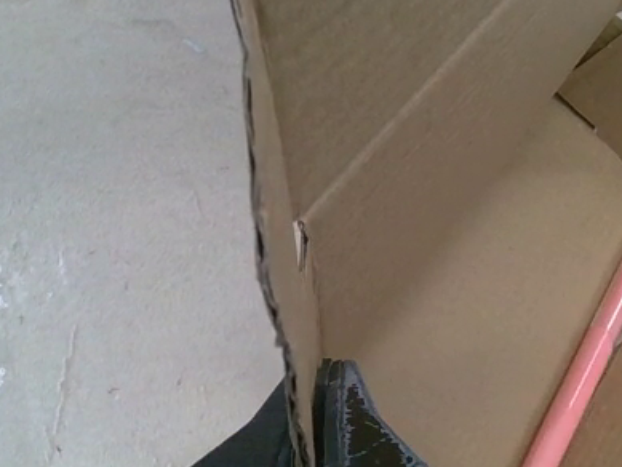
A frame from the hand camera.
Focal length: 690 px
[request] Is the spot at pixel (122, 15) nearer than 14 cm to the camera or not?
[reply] nope
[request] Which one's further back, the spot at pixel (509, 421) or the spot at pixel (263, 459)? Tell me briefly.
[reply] Farther: the spot at pixel (509, 421)
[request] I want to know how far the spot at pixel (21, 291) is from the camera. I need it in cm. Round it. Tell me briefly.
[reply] Maybe 24 cm.
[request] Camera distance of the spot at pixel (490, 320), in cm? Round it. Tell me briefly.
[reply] It's about 25 cm away.
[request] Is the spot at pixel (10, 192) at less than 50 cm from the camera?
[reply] yep
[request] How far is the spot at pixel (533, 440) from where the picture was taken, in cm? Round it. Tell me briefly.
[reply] I'd estimate 24 cm.
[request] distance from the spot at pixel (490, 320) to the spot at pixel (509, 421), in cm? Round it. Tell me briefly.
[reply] Just about 4 cm.
